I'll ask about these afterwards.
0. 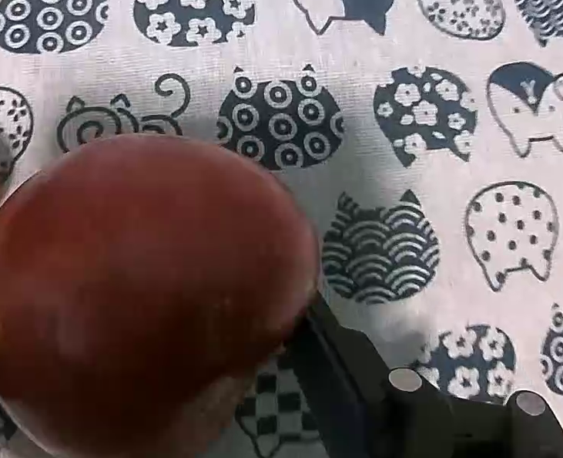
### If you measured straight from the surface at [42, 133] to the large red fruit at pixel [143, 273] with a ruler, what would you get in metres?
0.082 m

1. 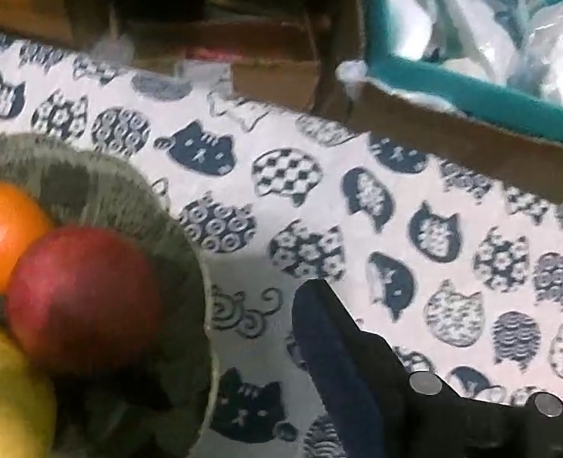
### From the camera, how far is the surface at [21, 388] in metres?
0.171 m

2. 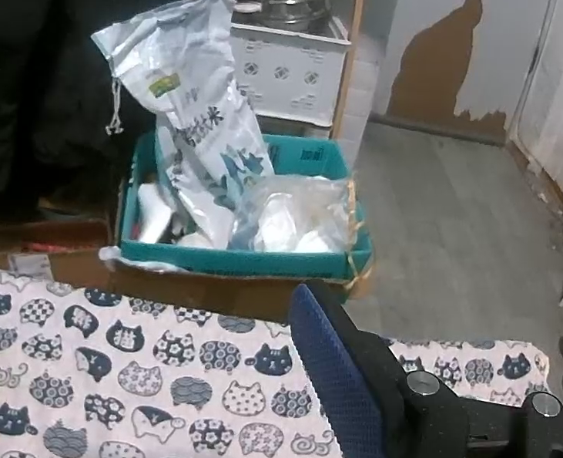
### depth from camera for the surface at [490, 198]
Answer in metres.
1.529 m

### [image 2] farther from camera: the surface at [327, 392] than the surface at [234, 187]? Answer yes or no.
No

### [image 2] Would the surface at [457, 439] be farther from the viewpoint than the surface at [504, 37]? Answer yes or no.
No

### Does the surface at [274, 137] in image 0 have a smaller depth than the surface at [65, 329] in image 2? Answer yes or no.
Yes

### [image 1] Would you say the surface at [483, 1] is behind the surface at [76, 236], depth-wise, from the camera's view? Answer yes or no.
Yes

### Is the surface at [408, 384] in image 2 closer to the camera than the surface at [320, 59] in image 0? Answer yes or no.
Yes

